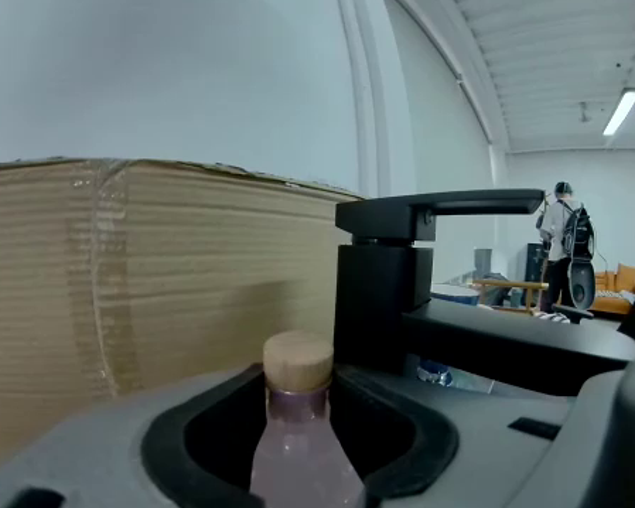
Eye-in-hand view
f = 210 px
The z-distance from the camera to the spot at 273,382 is 8.5 centimeters.
The distance from the spot at 137,91 to the spot at 330,132 is 21.2 centimeters.
Comparing the spot at 330,132 and the spot at 174,307, the smaller distance from the camera belongs to the spot at 174,307.
The camera is separated from the spot at 137,91 by 11.3 centimeters.
The spot at 297,149 is more remote from the camera than the spot at 286,198 by 4.5 centimeters.
The spot at 171,333 and the spot at 286,198 are 13.7 centimeters apart.
